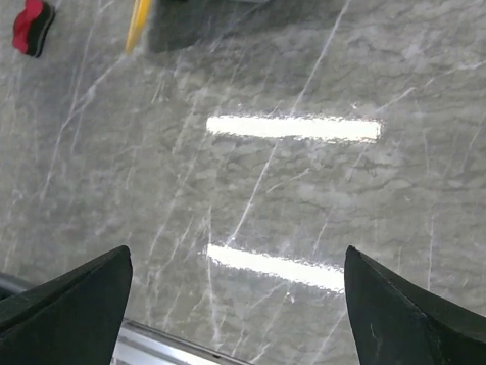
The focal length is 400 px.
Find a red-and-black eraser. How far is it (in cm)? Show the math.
Location: (32, 23)
Opposite edges: (16, 20), (47, 31)
Size in pixels = √((47 - 16)² + (31 - 20)²) = 33 px
Real size ≈ 4.0 cm
Distance from the camera = focal length · real size / size in pixels = 400 · 4.0 / 33 = 48.5 cm
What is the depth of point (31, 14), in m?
0.504
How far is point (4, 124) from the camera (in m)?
0.575
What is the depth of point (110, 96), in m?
0.472
